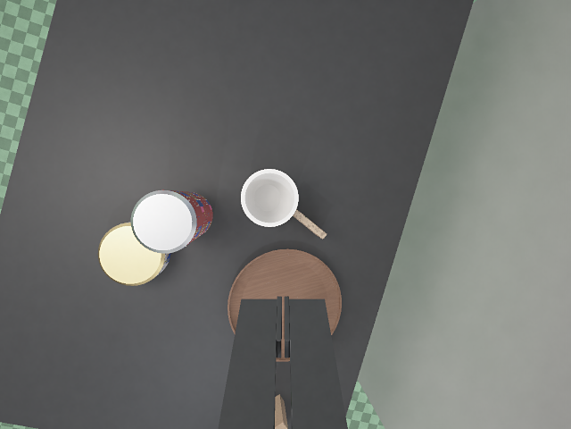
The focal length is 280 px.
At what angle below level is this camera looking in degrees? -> 83
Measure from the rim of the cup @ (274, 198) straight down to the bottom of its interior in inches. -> 2.7
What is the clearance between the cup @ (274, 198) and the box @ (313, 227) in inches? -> 0.2
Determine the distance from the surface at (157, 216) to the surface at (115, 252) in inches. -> 5.2
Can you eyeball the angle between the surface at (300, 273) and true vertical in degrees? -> 90
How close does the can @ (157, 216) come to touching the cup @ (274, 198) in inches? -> 1.8
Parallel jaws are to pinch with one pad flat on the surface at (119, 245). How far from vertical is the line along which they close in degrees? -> 0
